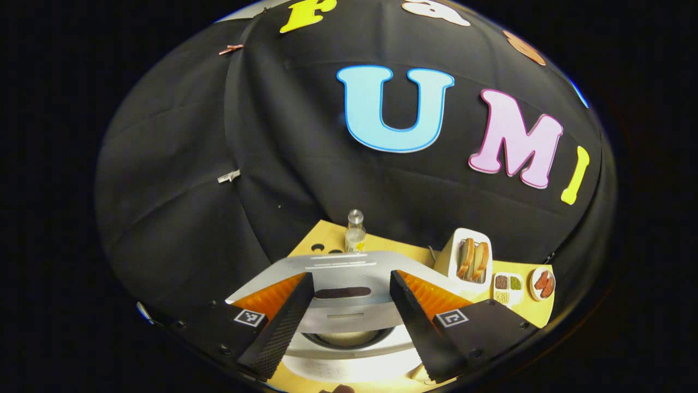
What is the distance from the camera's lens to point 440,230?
56.5cm

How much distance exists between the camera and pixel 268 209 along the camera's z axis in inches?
30.46

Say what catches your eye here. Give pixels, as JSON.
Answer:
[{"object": "small glass bottle", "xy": [355, 233]}]

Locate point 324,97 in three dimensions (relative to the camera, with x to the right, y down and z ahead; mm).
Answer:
(-79, -365, 456)

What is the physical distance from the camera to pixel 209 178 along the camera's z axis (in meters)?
0.549

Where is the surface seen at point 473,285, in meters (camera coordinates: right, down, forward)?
(0.272, 0.214, 0.266)

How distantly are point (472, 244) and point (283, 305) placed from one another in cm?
39.4

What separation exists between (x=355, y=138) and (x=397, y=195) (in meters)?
0.244

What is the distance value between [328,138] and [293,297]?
20.62 inches

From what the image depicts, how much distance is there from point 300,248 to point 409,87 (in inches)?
26.63

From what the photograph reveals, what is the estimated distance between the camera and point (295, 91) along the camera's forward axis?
0.458 metres

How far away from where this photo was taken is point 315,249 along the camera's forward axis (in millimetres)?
576

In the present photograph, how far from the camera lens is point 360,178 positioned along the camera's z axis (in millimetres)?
568

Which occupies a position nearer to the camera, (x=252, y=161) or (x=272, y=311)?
(x=272, y=311)

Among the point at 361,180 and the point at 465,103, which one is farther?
the point at 361,180

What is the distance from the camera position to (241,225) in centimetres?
74.1

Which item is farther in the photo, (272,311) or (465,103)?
(465,103)

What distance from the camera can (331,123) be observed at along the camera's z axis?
499mm
